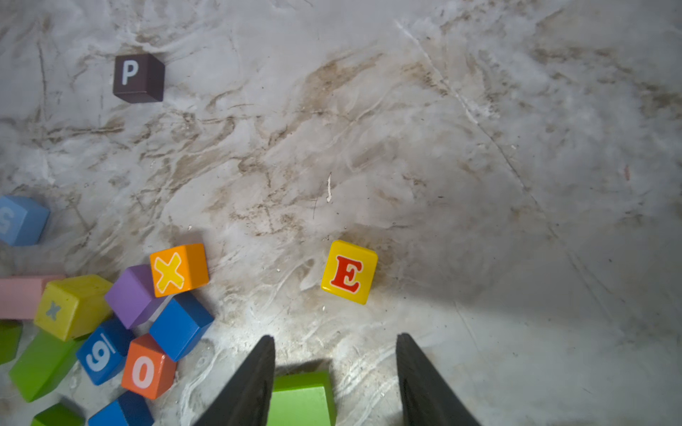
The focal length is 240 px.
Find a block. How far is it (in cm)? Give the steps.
Pixel: (351, 261)
Endpoints: (326, 265), (372, 278)
Size in pixels = sqrt((372 - 326)^2 + (278 - 265)^2) = 48 px
Real size ≈ 2.8 cm
Depth = focal length * real size / size in pixels = 240 * 2.8 / 48 = 14.0 cm
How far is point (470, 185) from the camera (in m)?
0.153
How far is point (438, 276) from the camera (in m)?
0.153
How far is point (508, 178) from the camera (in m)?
0.150
